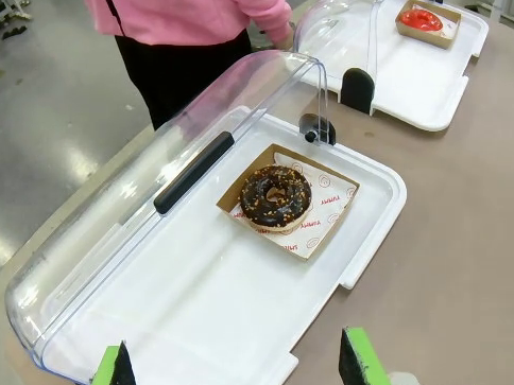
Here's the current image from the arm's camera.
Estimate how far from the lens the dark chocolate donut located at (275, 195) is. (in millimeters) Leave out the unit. 494
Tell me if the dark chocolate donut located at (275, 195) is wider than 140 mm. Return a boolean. False
